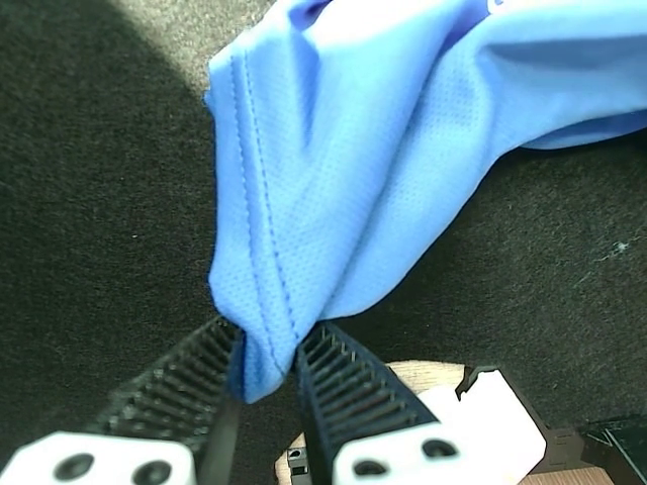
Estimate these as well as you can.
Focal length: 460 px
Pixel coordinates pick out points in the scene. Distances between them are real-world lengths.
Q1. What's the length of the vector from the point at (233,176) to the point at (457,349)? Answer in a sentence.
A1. The Euclidean distance from the point at (233,176) to the point at (457,349) measures 17.8 centimeters.

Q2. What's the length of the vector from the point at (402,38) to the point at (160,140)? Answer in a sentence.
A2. The Euclidean distance from the point at (402,38) to the point at (160,140) measures 9.4 centimeters.

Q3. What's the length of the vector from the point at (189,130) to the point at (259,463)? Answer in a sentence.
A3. The Euclidean distance from the point at (189,130) to the point at (259,463) measures 17.8 centimeters.

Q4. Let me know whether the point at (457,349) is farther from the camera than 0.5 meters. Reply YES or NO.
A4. NO.

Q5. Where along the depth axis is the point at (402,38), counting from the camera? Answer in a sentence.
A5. The distance from the camera to the point at (402,38) is 13.1 centimeters.

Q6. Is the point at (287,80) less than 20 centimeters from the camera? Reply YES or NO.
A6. YES.

